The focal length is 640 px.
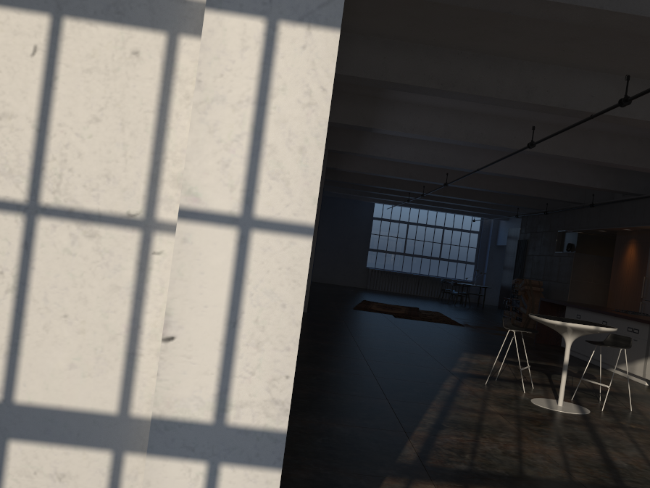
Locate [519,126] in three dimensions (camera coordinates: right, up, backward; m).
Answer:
(3.28, 1.97, -10.74)

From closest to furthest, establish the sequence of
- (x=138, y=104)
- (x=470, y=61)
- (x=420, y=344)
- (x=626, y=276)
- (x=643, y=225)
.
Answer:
(x=138, y=104) < (x=470, y=61) < (x=420, y=344) < (x=643, y=225) < (x=626, y=276)

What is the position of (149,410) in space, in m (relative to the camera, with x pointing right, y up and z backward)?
(-0.55, -0.53, -2.04)

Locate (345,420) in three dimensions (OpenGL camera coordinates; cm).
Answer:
(17, -144, -521)

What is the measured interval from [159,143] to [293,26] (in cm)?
55

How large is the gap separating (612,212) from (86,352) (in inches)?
567

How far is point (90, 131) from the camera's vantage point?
2.04 metres

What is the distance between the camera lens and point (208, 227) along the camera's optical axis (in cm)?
191

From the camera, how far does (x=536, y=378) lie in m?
8.60

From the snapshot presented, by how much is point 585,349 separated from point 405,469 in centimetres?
823

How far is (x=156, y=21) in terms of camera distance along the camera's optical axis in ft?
6.72

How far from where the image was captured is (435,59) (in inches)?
306

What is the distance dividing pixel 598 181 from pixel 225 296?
13.4 m

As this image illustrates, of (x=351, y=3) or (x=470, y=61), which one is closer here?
(x=351, y=3)

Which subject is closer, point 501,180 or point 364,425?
point 364,425

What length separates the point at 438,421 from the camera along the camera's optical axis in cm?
555

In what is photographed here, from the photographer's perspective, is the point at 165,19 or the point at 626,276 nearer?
the point at 165,19

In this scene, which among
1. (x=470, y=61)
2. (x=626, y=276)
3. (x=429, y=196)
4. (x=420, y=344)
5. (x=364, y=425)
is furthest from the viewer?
(x=429, y=196)

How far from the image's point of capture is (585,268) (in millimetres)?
16161

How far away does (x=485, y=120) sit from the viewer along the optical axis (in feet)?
35.2

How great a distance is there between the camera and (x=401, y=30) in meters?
7.40

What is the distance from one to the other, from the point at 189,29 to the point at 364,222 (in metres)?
24.7

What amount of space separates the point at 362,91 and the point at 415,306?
418 inches
